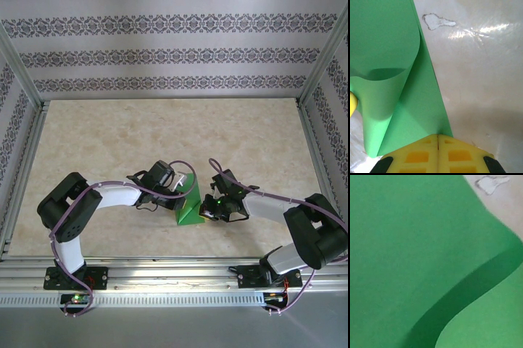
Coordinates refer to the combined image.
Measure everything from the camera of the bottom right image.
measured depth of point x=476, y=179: 0.123m.
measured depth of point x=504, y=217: 0.129m.
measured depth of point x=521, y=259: 0.132m.
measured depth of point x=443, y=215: 0.115m.
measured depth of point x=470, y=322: 0.116m.
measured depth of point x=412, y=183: 0.109m.
